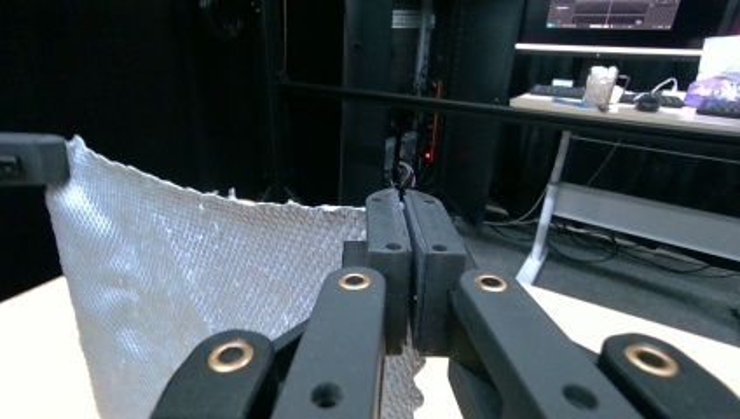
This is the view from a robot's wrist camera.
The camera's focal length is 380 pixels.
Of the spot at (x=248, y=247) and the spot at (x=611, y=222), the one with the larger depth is the spot at (x=611, y=222).
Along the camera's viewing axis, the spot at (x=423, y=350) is 3 inches out.
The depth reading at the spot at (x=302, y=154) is 66 inches.
